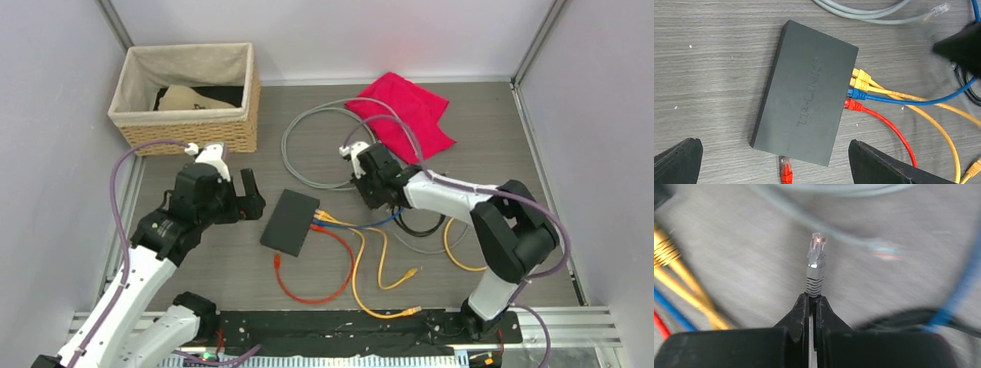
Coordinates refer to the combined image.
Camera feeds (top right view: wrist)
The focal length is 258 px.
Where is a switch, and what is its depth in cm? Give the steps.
Position in the image: (806, 101)
Edges: (788, 156), (821, 32)
Size in the image = √((821 − 788)² + (156 − 32)²) = 128 px
Real size ≈ 15.6 cm
Distance from the camera = focal length × real size ÷ size in the image = 258 × 15.6 ÷ 128 = 31.4 cm
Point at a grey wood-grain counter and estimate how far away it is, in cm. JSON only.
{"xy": [669, 51], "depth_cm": 29.1}
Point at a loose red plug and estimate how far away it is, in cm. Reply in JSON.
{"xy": [785, 173], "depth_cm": 31.9}
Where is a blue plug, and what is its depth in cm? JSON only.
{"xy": [853, 92], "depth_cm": 33.7}
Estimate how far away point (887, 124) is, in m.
0.361
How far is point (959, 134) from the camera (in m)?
0.412
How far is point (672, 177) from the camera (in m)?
0.107
